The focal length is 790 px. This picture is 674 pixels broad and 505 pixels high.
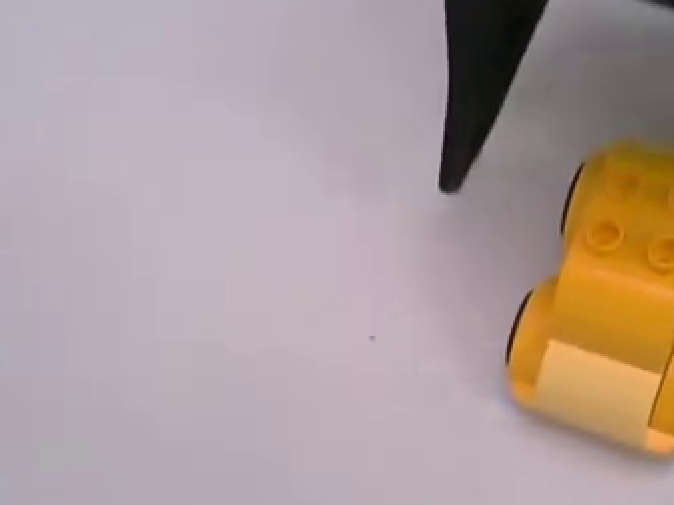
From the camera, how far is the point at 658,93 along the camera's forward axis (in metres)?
0.278

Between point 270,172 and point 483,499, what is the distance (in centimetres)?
15.2

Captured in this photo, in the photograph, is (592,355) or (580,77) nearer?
(592,355)

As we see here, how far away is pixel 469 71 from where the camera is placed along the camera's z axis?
216 millimetres

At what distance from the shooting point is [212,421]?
276 millimetres

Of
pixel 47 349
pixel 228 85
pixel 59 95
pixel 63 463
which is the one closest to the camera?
pixel 63 463

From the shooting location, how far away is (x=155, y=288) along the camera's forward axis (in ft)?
1.014

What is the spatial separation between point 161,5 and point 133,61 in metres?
0.032

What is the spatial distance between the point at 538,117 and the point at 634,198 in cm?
9.1

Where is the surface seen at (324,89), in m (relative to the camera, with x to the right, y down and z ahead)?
(-0.004, -0.065, 0.326)

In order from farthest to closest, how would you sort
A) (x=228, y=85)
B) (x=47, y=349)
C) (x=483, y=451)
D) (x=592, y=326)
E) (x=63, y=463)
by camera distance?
(x=228, y=85)
(x=47, y=349)
(x=63, y=463)
(x=483, y=451)
(x=592, y=326)

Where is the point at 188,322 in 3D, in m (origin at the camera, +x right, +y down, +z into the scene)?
(-0.055, 0.027, 0.297)

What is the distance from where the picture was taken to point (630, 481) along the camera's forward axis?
22.4 centimetres

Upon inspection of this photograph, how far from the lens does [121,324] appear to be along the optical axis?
306 mm

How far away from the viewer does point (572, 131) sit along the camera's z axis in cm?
28.2

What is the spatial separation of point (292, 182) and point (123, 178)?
0.077m

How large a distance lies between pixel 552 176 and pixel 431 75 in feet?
0.222

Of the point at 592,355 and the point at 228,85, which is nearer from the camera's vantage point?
the point at 592,355

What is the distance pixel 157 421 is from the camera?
0.929 feet

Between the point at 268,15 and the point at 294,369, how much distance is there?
16.5 cm

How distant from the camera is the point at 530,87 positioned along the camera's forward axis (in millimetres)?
296

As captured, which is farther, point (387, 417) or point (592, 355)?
point (387, 417)

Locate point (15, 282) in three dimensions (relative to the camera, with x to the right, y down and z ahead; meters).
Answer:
(-0.131, 0.013, 0.332)
